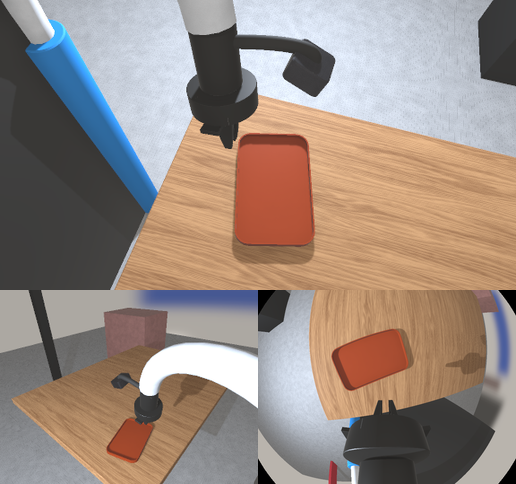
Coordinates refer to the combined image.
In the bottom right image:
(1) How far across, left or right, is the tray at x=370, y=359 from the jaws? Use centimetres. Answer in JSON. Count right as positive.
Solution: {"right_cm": -3.7}
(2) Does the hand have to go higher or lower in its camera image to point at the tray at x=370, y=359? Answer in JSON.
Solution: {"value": "up"}
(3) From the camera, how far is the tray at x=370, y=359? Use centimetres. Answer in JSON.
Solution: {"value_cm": 22.1}
